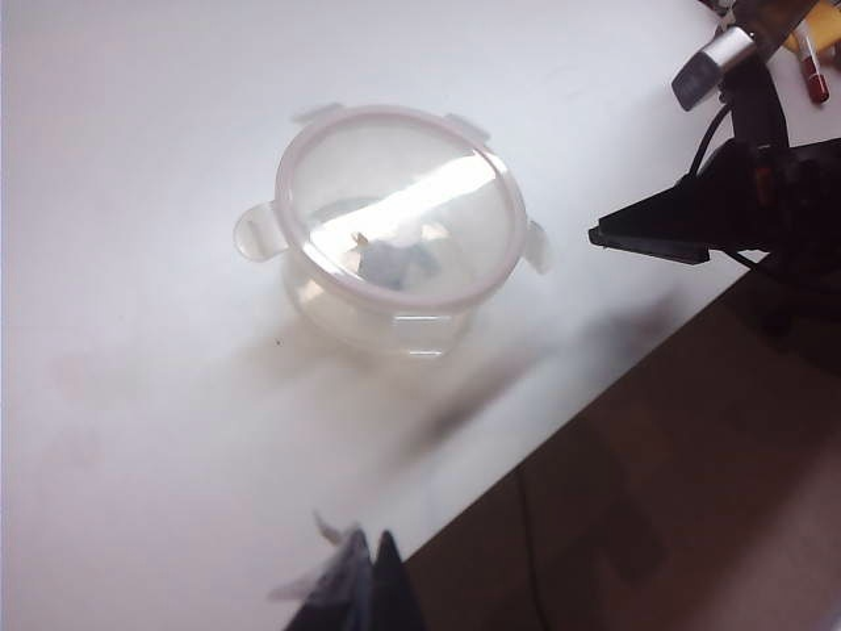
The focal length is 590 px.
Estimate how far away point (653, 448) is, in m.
1.306
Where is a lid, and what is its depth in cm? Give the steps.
Position in the image: (398, 204)
Edge pixels: (277, 176), (523, 238)
Apparent size = sqrt((523 - 277)**2 + (238 - 176)**2) = 254 px
Real size ~ 15.2 cm
Distance = focal length * real size / apparent size = 590 * 15.2 / 254 = 35.3 cm
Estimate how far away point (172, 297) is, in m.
0.385
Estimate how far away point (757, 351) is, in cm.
151.6
